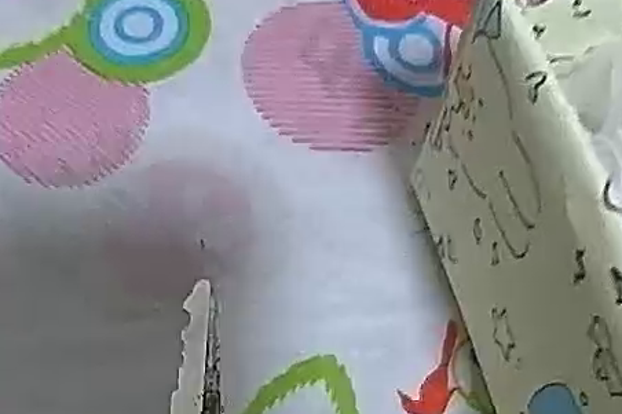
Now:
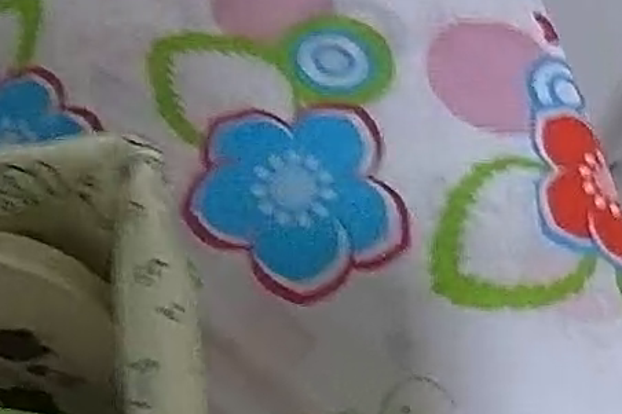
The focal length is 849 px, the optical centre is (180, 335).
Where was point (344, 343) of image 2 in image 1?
out of view
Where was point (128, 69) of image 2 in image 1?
out of view
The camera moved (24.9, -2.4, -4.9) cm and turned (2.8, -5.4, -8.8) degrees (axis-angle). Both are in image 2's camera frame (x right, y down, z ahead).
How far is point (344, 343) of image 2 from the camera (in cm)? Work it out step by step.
Same point in image 1: out of view, so can't triangulate
Estimated depth: about 27.7 cm
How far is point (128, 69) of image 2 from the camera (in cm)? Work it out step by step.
Same point in image 1: out of view, so can't triangulate
Estimated depth: about 33.6 cm
